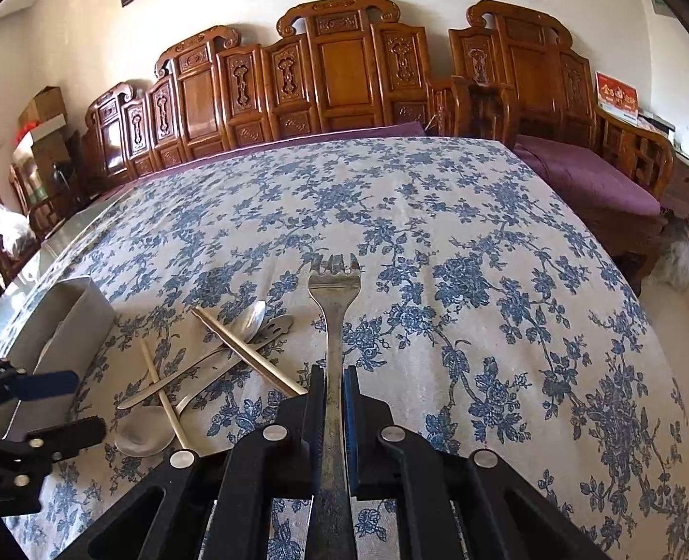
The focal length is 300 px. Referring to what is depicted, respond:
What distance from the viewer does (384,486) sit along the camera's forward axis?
0.062 meters

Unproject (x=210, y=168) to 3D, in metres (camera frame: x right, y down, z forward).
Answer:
(-0.306, -0.263, 0.606)

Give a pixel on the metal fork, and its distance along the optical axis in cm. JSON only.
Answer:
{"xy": [333, 343], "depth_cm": 13.7}

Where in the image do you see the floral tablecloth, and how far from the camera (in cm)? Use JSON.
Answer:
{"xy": [479, 266], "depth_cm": 24.2}

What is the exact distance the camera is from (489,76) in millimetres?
906

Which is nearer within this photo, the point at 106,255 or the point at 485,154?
the point at 106,255

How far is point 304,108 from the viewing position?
3.608 feet

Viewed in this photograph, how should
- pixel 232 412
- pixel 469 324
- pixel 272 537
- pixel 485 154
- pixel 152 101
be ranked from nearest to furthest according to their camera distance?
pixel 272 537 < pixel 232 412 < pixel 469 324 < pixel 485 154 < pixel 152 101

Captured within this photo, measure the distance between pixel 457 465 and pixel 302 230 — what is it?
0.285 meters

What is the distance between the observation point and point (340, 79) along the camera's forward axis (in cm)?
102.3

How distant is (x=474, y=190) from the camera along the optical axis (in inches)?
13.96

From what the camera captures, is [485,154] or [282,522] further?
[485,154]

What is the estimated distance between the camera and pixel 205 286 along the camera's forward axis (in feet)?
0.871

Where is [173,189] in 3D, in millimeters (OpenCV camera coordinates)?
(-366, -203, 547)

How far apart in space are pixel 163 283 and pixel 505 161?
1.797ft

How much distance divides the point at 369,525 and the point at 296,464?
8.6 centimetres

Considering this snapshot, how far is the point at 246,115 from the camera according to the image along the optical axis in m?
1.138

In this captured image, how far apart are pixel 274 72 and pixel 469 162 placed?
1.052 metres

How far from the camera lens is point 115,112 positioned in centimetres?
115.0
